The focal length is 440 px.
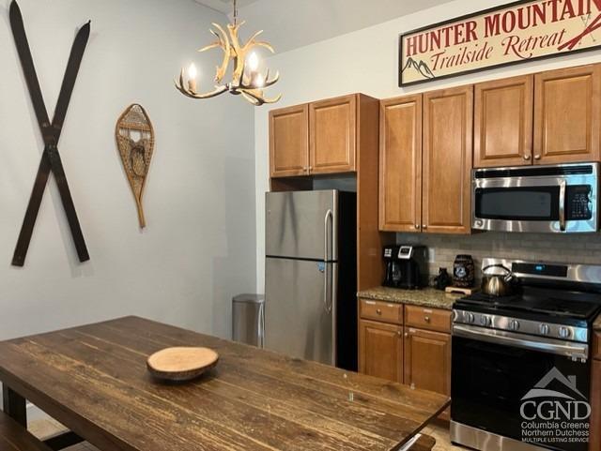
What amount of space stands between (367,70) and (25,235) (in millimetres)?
2902

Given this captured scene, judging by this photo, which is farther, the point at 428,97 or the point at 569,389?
the point at 428,97

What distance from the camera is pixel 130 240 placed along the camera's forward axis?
11.7 ft

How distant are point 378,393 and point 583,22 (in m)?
2.66

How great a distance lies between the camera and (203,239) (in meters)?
4.13

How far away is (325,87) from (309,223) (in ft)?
4.74

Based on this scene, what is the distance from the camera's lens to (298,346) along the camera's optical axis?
349cm

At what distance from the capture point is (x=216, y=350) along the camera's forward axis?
2135mm

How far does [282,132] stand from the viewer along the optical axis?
12.3ft

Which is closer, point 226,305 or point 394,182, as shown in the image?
point 394,182

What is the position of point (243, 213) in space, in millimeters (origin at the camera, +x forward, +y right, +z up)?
(4520, -581, 125)

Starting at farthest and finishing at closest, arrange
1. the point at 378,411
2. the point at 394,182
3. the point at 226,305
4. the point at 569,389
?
the point at 226,305 → the point at 394,182 → the point at 569,389 → the point at 378,411

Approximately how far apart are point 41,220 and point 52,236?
130 mm

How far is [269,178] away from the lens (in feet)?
12.5

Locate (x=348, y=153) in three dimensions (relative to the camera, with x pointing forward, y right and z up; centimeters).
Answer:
(330, 36, 54)

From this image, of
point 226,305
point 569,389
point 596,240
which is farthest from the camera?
point 226,305

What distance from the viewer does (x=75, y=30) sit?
3.17 meters

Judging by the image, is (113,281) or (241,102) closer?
(113,281)

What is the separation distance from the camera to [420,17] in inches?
136

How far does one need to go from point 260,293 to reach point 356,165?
2.00 metres

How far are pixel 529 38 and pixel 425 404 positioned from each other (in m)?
2.60

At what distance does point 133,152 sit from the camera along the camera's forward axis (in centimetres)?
354

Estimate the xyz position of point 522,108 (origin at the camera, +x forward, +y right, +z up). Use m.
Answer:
(2.76, 1.38, 0.73)
